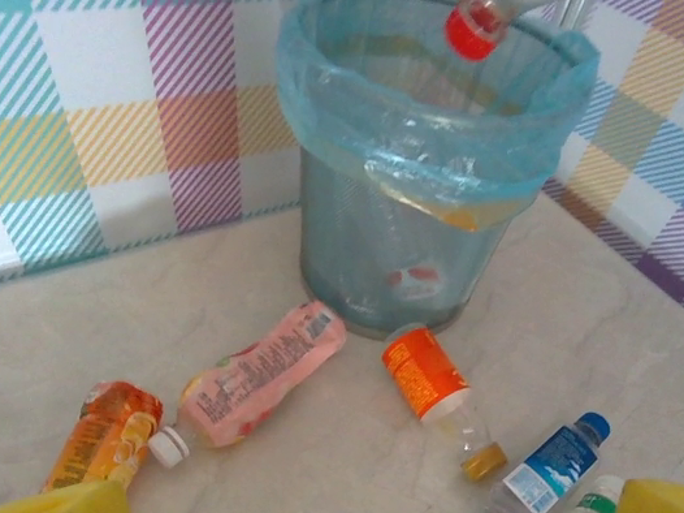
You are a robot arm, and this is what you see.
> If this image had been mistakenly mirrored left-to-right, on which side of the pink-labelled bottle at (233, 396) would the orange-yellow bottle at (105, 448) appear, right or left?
right
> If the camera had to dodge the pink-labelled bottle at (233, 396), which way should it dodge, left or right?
right
